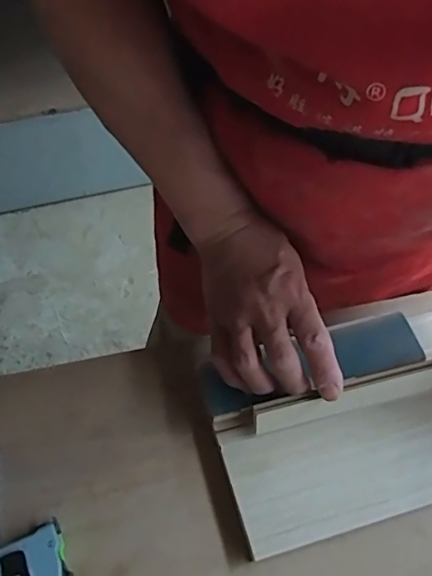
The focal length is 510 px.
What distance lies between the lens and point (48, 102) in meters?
1.282

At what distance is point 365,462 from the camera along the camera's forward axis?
426 mm

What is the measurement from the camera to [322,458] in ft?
1.398

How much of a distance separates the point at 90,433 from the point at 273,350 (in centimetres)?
18.8

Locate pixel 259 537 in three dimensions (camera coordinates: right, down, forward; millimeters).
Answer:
(35, 199, 392)

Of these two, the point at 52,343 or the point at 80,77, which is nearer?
the point at 80,77

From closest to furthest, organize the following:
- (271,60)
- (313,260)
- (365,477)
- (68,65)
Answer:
(271,60), (68,65), (365,477), (313,260)

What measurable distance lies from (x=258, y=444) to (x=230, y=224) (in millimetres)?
187

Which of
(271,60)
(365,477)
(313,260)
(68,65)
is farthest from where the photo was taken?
(313,260)

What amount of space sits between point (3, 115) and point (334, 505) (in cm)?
119.1

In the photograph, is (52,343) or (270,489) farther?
(52,343)

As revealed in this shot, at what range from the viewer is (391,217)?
0.388 meters

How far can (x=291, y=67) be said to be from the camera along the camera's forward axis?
310mm

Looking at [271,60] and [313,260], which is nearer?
[271,60]

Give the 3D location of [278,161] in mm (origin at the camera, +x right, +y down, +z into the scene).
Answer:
(46, -91, 381)

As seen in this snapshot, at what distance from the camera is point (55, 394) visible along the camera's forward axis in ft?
1.534

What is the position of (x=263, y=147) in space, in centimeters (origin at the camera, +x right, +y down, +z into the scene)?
(3.5, -10.1, 38.3)

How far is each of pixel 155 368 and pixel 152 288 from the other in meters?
0.946

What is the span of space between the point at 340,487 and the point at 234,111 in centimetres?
31.1

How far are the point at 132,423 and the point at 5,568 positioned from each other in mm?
150

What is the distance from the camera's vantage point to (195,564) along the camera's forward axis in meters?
0.397

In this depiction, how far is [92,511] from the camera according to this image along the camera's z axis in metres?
0.416

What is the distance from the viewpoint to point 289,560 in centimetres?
39.9
